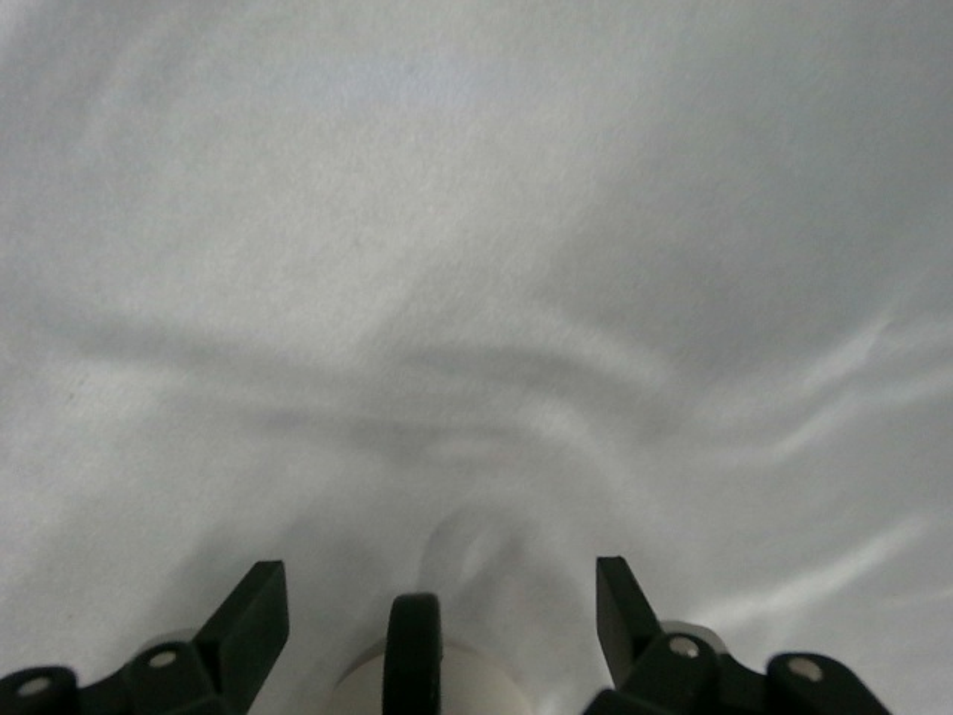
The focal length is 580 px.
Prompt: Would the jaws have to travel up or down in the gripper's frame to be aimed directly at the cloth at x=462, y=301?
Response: The gripper should go up.

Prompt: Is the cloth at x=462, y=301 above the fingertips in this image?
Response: Yes.

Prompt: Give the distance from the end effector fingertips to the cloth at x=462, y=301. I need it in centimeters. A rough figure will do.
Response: Around 9 cm to the cloth at x=462, y=301.

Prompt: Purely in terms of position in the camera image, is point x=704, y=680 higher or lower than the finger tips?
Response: Point x=704, y=680 is lower in the camera image.

